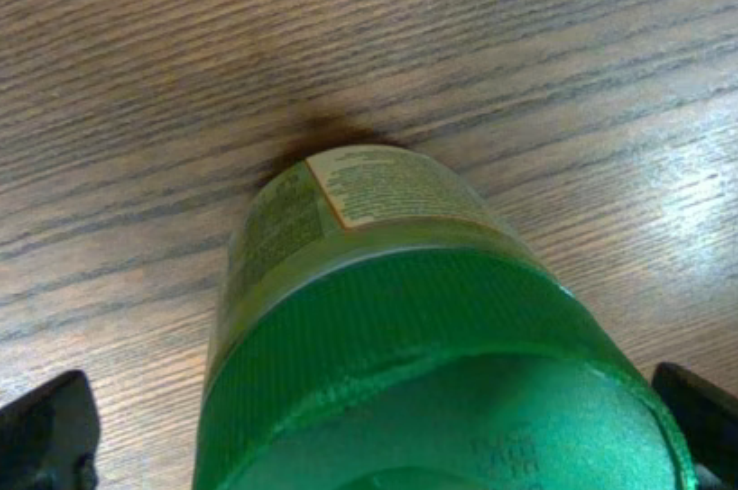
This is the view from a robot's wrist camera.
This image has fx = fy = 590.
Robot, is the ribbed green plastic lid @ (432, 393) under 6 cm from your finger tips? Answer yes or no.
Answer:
Yes.
